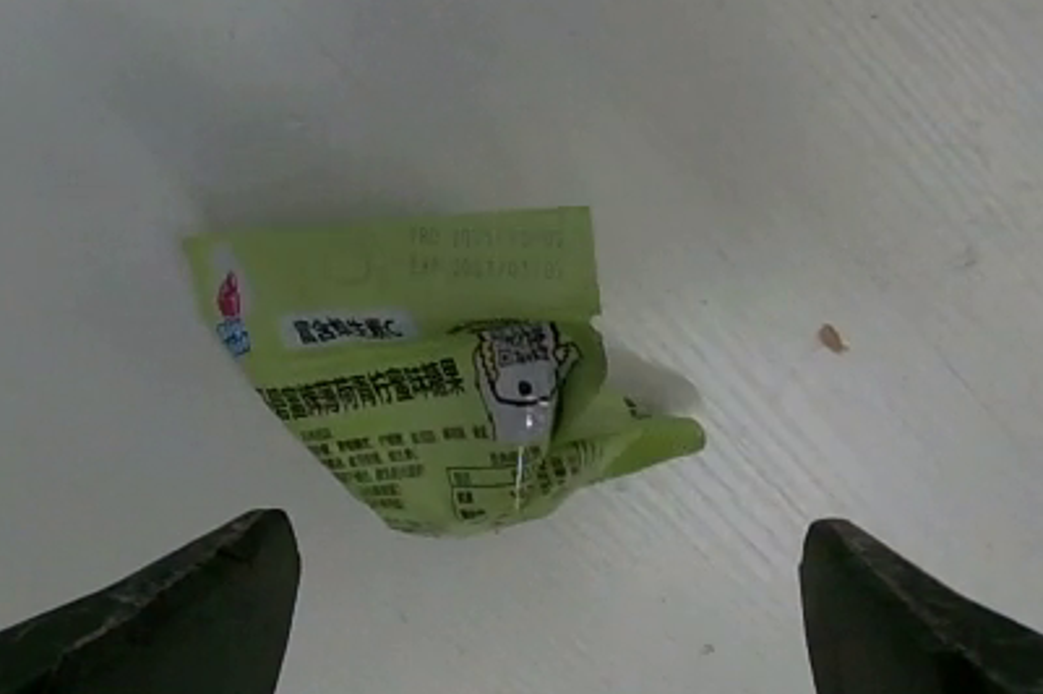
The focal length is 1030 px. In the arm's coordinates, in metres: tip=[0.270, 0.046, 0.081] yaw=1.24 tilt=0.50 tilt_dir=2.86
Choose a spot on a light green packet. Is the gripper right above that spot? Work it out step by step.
Light green packet: pixel (428, 350)
Where the gripper would land: (555, 449)
Error right in the image: about -0.022 m
Error up in the image: about 0.016 m
Image right, in the arm's axes = (cos(yaw), sin(yaw)) = (cos(1.24), sin(1.24)) = (0.325, 0.946)
Image up, in the arm's axes = (-sin(yaw), cos(yaw)) = (-0.946, 0.325)
Move = error right * image right + error up * image up = -0.022 * (0.325, 0.946) + 0.016 * (-0.946, 0.325) = (-0.022, -0.016) m
Goal = tip + move = (0.270, 0.046) + (-0.022, -0.016) = (0.248, 0.030) m
Distance to move = sqrt((-0.022)^2 + (-0.016)^2) = 0.027 m
Lined up (within 0.02 m)? 0.027 >= 0.02, so no
